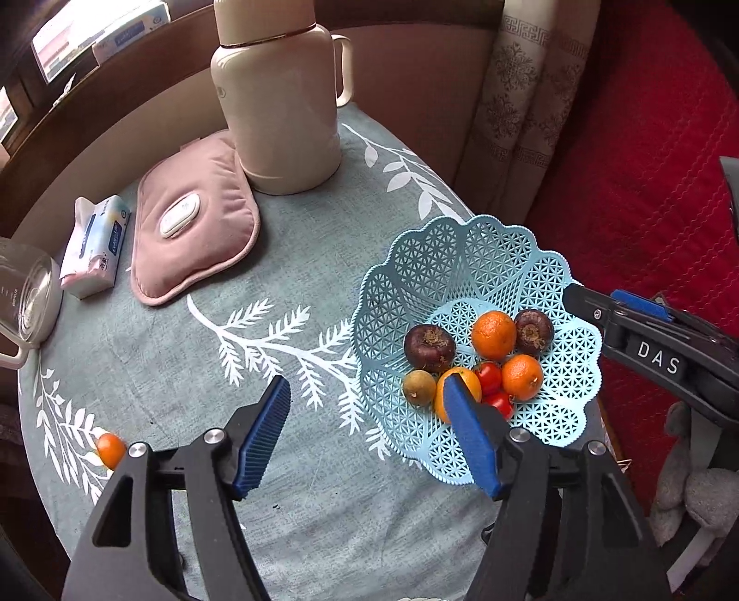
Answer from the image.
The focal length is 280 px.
Work out how far the spot at column 493, row 87 is from the camera's viewpoint. Give it in inches. Leave out the unit.
Answer:
21.2
Given 30 inches, is the spot at column 382, row 73 nearer the camera than that? Reply YES or NO.
Answer:
YES
please estimate depth for the spot at column 283, row 327
Give it in inches. Leave out the unit.
Answer:
9.5
Please tell me the depth of the spot at column 443, row 221 as seen from the camera. Give it in inches. Leave out the unit.
Answer:
8.7
Report the depth value at the spot at column 210, row 212. Give it in inches. Leave out the unit.
Answer:
9.4
Say whether the spot at column 342, row 139 is located less than 30 inches from the camera that shot this. Reply YES or NO.
Answer:
YES
Could you estimate how far the spot at column 325, row 91 is from the camera? Give it in inches. Leave out the unit.
Answer:
8.5
